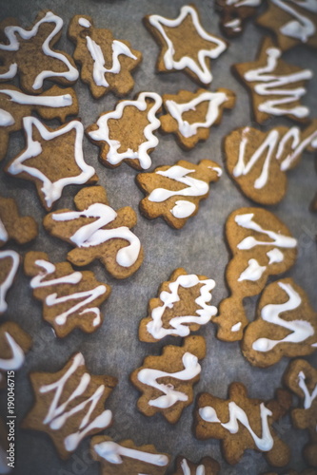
Operator: If I'm looking through this camera, how far away is the star-shaped cookie at x=188, y=48 (cm)? No need to be exact.
Robot: roughly 47cm
Operator: i need the depth for pixel x=255, y=263
Answer in cm. No need to be exact.
Robot: roughly 46cm
Operator: Straight-line distance, the star-shaped cookie at x=188, y=48 to pixel x=74, y=365 (cm)? No need to be exact.
Robot: roughly 23cm
Operator: Estimate the distance between the camera and pixel x=35, y=128. Answer in cm. No need to be exact.
Robot: roughly 41cm
Operator: is the camera less than 70cm away from pixel x=1, y=188
(yes/no)
Robot: yes
Operator: Depth to pixel x=74, y=365, please. Answer in cm. No need to be exact.
Robot: roughly 40cm
